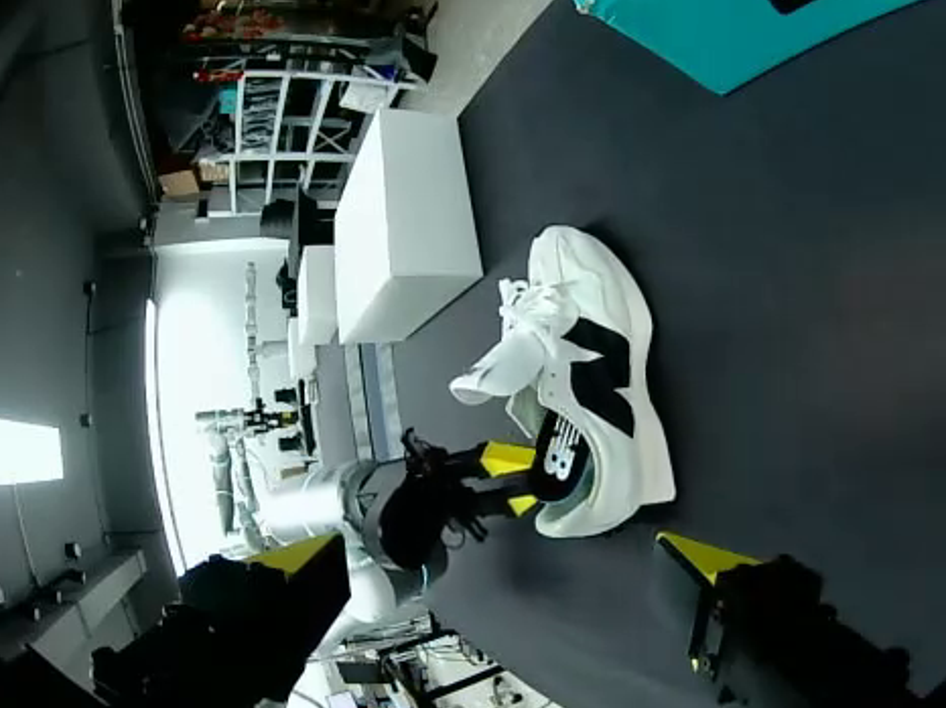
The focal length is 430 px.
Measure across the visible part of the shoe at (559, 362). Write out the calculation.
True size: about 23.6 cm
Endpoints: (511, 284), (648, 505)
Apparent size = sqrt((648 - 511)^2 + (505 - 284)^2) = 260 px
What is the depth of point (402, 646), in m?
2.030
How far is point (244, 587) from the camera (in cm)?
7.4
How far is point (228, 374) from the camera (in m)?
4.018
